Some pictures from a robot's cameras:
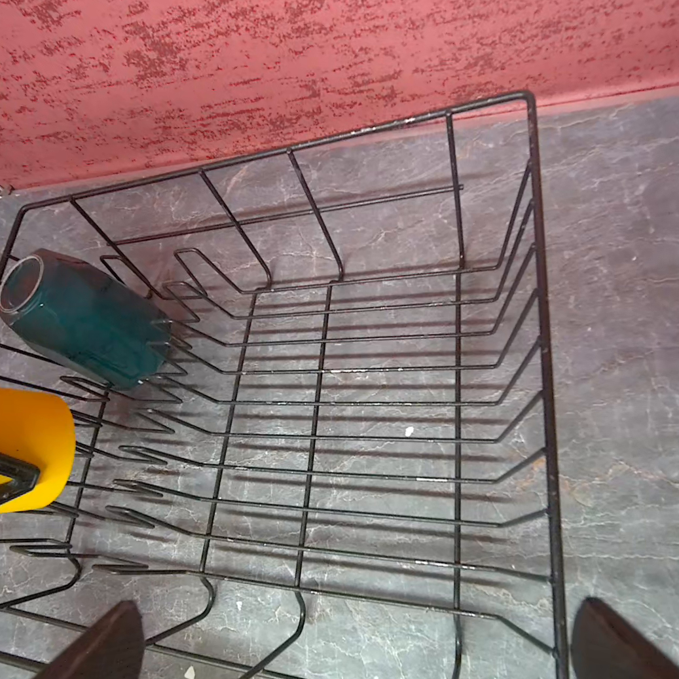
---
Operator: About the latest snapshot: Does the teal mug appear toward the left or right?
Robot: left
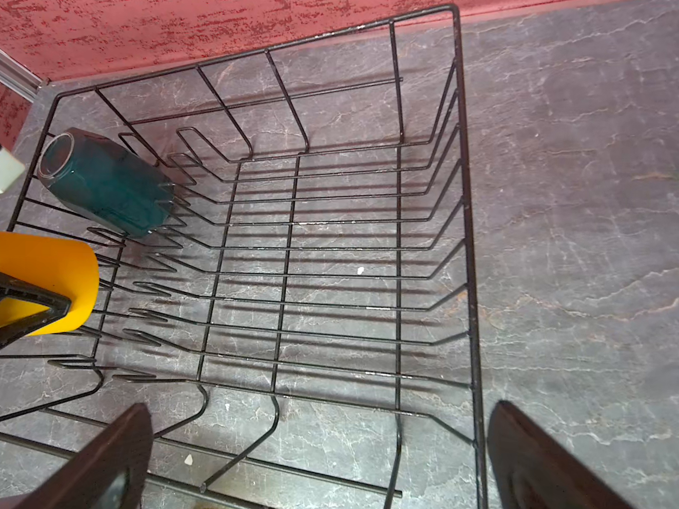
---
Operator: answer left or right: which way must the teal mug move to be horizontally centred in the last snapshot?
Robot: right
